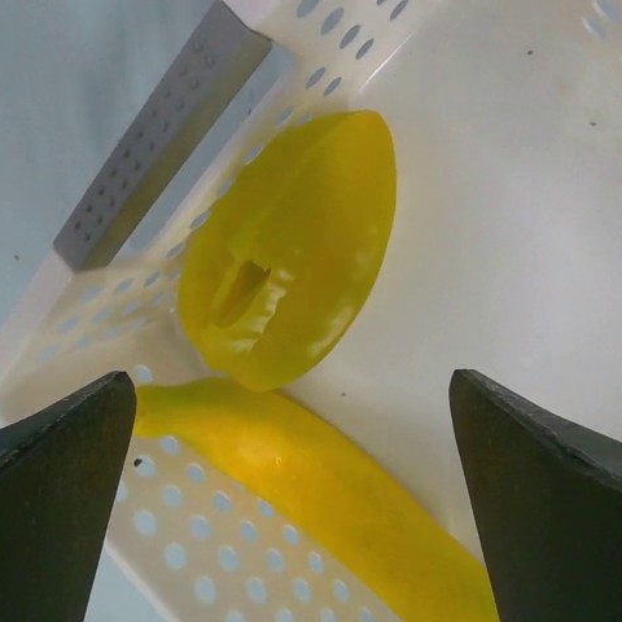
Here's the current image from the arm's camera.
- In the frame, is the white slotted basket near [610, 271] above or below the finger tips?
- In the frame, the white slotted basket near [610, 271] is above the finger tips.
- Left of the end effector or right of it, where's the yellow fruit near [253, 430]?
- From what I can see, left.
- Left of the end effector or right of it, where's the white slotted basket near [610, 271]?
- From what I can see, right.
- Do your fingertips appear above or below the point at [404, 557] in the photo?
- In the photo, the fingertips are above the point at [404, 557].
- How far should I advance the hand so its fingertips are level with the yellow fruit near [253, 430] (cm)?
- The yellow fruit near [253, 430] is 1.8 cm ahead.
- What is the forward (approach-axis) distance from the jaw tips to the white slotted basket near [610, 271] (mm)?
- Something like 47 mm.
